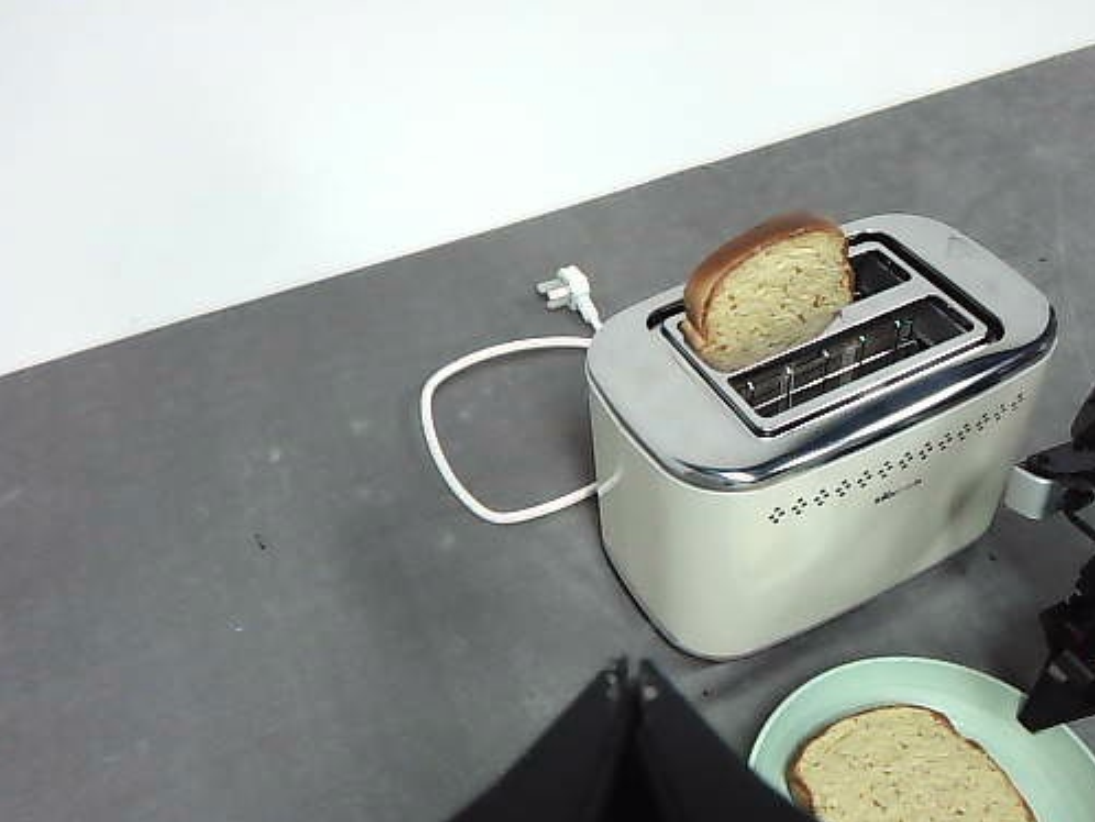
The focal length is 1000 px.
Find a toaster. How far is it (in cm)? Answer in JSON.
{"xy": [781, 489], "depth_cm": 48.7}
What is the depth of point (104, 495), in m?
0.732
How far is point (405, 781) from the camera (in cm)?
57.3
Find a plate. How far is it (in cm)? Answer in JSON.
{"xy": [1065, 785], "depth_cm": 53.7}
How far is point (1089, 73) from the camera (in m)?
1.058
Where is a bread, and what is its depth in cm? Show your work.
Location: (777, 282)
Opposite edges: (685, 331), (844, 251)
Apparent size = √((844 - 685)² + (331 - 251)²) = 178 px
True size ≈ 9.8 cm
Depth = focal length × true size / apparent size = 1000 × 9.8 / 178 = 55.1 cm
